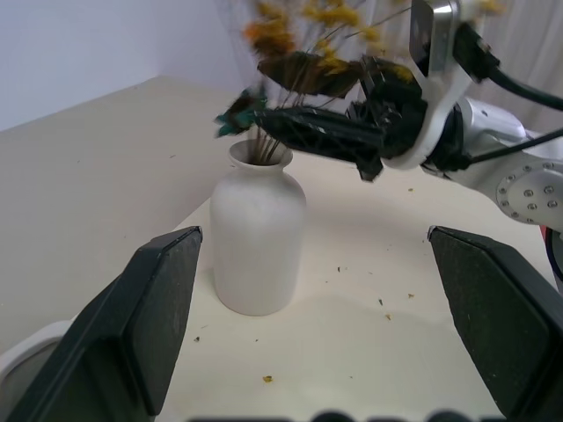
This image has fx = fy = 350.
Question: How far away from the viewer does the point at (x=218, y=210) sit?
Answer: 25.4 centimetres

Question: Tell me how far it is between the point at (x=218, y=210) and the rounded vase at (x=257, y=238).
Answer: 3.5 centimetres

Question: Who's farther from the camera here, the point at (x=259, y=134) or the point at (x=325, y=74)?
Answer: the point at (x=259, y=134)

Question: Please report the distance between the lens and the point at (x=318, y=145).
Answer: 21.0 centimetres

Question: How far is the point at (x=506, y=170) to the point at (x=259, y=134)?
Answer: 17.8 centimetres

